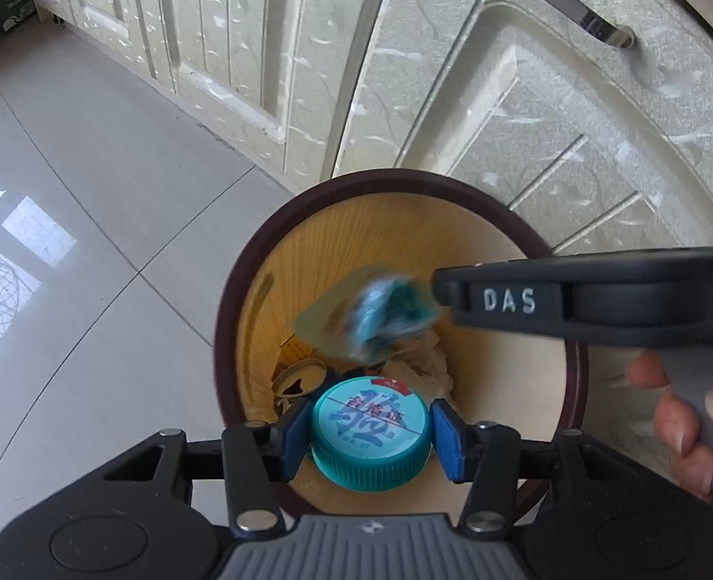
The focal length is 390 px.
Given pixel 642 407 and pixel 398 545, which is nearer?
pixel 398 545

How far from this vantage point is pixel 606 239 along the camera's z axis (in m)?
0.220

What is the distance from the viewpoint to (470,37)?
7.25 inches

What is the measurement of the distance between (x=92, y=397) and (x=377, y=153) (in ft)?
1.440

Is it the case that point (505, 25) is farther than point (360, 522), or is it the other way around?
point (505, 25)

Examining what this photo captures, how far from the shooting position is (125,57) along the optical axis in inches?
19.00

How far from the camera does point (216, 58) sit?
1.152 ft

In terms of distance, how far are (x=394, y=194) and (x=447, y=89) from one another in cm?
8.3

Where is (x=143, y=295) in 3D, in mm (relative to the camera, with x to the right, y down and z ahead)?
(-277, 3, 449)

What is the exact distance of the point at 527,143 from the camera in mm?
215

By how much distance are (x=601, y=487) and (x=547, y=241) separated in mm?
236

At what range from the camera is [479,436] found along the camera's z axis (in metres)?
0.101

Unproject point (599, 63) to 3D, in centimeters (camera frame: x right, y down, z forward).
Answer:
(12.1, -11.8, 14.3)

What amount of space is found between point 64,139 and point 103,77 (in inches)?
6.16

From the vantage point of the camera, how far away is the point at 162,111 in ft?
1.764

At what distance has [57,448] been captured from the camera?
36.1 centimetres

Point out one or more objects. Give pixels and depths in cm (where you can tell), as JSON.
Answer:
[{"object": "teal plastic bottle cap", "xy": [371, 431], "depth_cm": 12.9}, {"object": "blurred light-blue plastic wrapper", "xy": [380, 315]}]

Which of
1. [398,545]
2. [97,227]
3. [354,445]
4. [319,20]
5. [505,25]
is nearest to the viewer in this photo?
[398,545]
